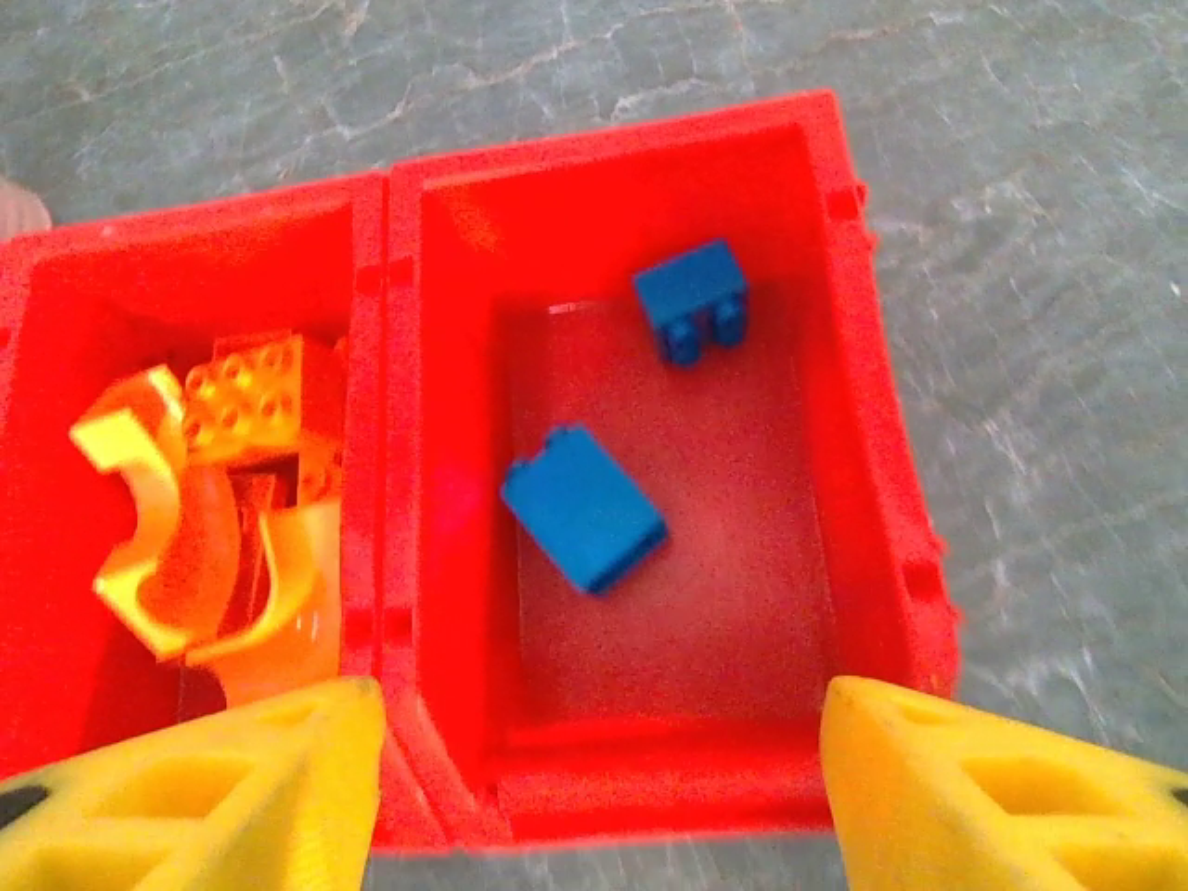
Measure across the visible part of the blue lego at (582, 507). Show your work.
Physical size ≈ 3.2 cm
Edge pixels: (540, 544), (624, 472)
Size in pixels = √((624 − 540)² + (544 − 472)²) = 111 px
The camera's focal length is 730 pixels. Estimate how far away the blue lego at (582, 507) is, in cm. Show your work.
Distance from the camera = focal length × physical size / size in pixels = 730 × 3.2 / 111 = 21.0 cm
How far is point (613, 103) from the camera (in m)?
0.29
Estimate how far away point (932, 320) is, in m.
0.24
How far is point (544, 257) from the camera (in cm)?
22.8
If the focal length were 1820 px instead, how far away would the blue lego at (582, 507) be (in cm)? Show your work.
Distance from the camera = focal length × physical size / size in pixels = 1820 × 3.2 / 111 = 52.5 cm
